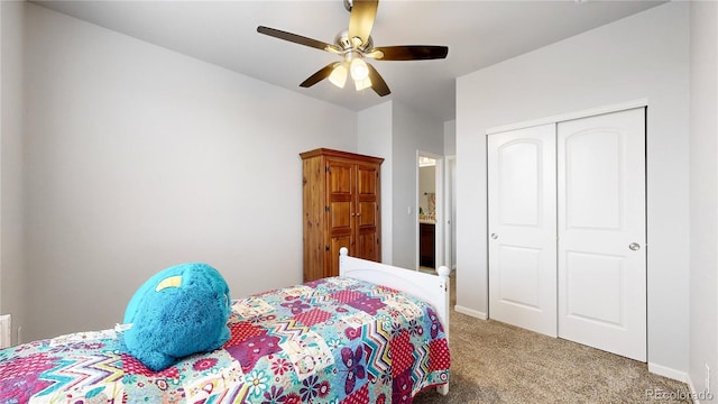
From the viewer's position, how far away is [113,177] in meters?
2.23

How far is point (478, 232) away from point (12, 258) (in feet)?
11.9

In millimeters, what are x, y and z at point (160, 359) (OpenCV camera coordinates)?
(-718, 572, 989)

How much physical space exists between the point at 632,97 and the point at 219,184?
3.64 metres

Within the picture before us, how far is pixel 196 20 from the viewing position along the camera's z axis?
2.12 metres

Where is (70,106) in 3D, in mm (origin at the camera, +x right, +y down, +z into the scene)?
(-2182, -724, 2059)

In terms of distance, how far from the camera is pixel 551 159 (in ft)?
8.07

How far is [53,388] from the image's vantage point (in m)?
0.80

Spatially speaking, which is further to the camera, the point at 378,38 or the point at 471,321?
the point at 471,321

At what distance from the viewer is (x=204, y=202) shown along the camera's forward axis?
2701 mm

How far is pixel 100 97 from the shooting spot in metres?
2.18

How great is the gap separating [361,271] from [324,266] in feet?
3.59

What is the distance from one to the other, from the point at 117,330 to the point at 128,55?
227 centimetres

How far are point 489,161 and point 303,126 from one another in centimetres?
226

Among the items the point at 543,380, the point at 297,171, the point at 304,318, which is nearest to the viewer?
the point at 304,318

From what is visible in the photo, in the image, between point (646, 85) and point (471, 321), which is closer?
point (646, 85)

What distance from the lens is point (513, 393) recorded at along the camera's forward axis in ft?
5.69

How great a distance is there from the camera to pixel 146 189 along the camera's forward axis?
2379 millimetres

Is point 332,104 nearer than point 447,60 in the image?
No

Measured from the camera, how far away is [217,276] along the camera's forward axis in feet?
4.28

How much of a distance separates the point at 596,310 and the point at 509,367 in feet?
3.10

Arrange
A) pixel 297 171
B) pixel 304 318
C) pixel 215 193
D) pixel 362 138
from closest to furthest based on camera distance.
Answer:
pixel 304 318 → pixel 215 193 → pixel 297 171 → pixel 362 138

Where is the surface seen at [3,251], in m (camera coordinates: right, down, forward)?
(-2.00, 0.28, 1.54)
